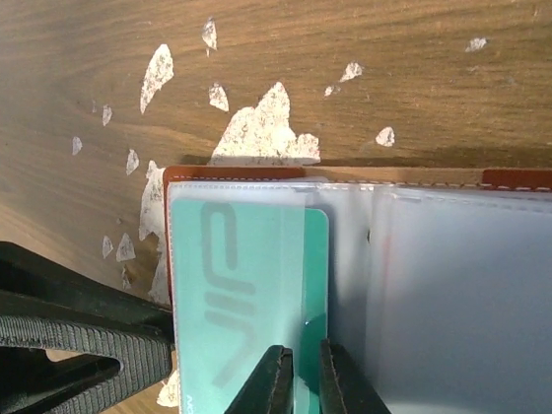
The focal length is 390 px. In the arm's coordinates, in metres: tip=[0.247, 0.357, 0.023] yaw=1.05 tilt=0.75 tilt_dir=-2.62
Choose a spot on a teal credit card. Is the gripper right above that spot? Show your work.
Teal credit card: pixel (250, 269)
Going straight down, the gripper lands at: (306, 366)
Offset right in the image ≈ -0.016 m
Offset up in the image ≈ 0.023 m
Image right, in the arm's axes = (cos(yaw), sin(yaw)) = (cos(1.05), sin(1.05)) = (0.498, 0.867)
Image up, in the arm's axes = (-sin(yaw), cos(yaw)) = (-0.867, 0.498)
Move = offset right · image right + offset up · image up = -0.016 · (0.498, 0.867) + 0.023 · (-0.867, 0.498) = (-0.028, -0.002) m
Goal = tip + move = (0.247, 0.357) + (-0.028, -0.002) = (0.219, 0.355) m
Distance to move = √((-0.028)² + (-0.002)²) = 0.028 m
Lined up (within 0.02 m)? 0.028 ≥ 0.02, so no
